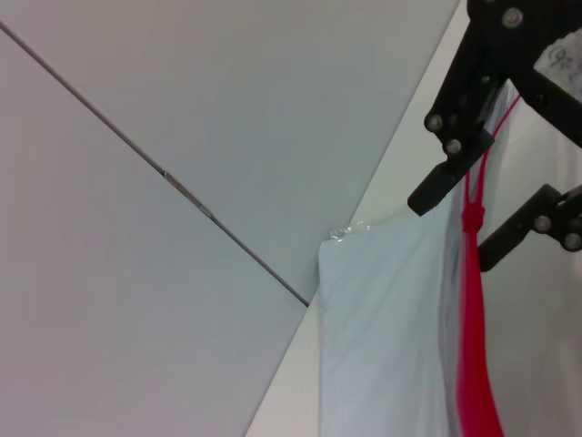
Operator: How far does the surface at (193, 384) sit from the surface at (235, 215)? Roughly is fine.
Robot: 5 inches
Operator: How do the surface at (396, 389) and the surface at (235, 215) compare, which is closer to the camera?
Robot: the surface at (396, 389)
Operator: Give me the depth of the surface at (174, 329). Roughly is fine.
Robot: 15 inches
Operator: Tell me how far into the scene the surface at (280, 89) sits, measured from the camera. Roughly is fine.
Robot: 17 inches
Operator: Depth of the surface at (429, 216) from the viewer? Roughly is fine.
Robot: 17 inches
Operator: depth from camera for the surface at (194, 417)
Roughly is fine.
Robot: 15 inches
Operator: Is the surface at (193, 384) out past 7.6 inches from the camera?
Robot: yes
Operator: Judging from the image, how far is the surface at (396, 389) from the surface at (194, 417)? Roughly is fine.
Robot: 6 inches
